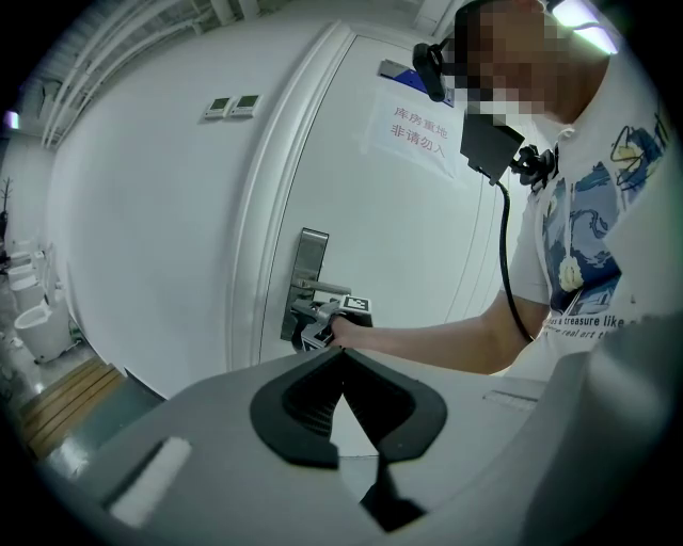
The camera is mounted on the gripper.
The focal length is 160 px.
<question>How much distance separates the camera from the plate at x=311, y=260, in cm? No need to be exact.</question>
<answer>It's roughly 41 centimetres from the lens.</answer>
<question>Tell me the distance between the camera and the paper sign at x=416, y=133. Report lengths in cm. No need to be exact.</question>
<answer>Somewhere near 36 centimetres.</answer>
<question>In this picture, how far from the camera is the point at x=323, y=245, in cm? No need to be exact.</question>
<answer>It's 40 centimetres away.</answer>
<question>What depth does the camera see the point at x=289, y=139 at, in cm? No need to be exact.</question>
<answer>34 centimetres from the camera.</answer>
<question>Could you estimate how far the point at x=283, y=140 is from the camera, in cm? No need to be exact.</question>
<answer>It's about 34 centimetres away.</answer>
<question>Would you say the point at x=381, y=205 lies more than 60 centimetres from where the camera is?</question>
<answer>Nope</answer>
